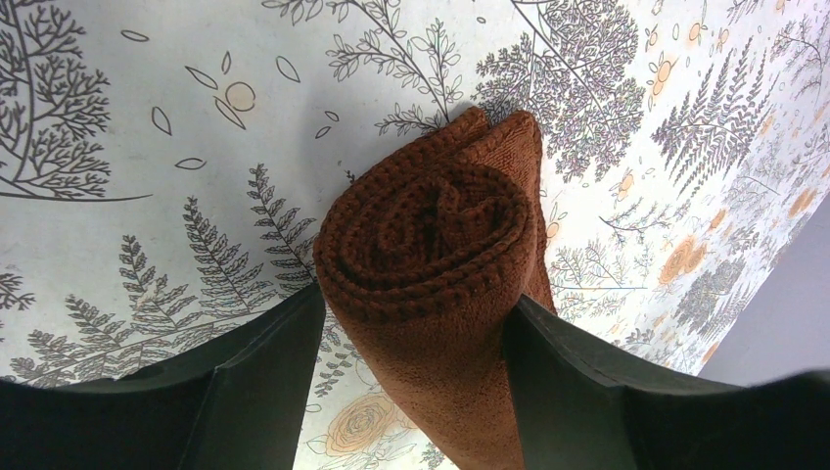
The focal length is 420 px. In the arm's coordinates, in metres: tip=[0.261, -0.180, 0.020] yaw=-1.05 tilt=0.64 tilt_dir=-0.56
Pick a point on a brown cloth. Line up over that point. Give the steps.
Brown cloth: at (431, 245)
Going straight down, the gripper lands at: (409, 294)
Gap right in the image ≈ -0.001 m
Gap up in the image ≈ 0.030 m
Image right, in the arm's axes = (cos(yaw), sin(yaw)) = (cos(-1.05), sin(-1.05)) = (0.498, -0.867)
Image up, in the arm's axes = (-sin(yaw), cos(yaw)) = (0.867, 0.498)
Move = gap right × image right + gap up × image up = -0.001 × (0.498, -0.867) + 0.030 × (0.867, 0.498) = (0.026, 0.016) m
New position = tip + move = (0.261, -0.180) + (0.026, 0.016) = (0.287, -0.164) m
Length of the move = √(0.026² + 0.016²) = 0.031 m
Already lined up (within 0.02 m)? 0.031 ≥ 0.02, so no
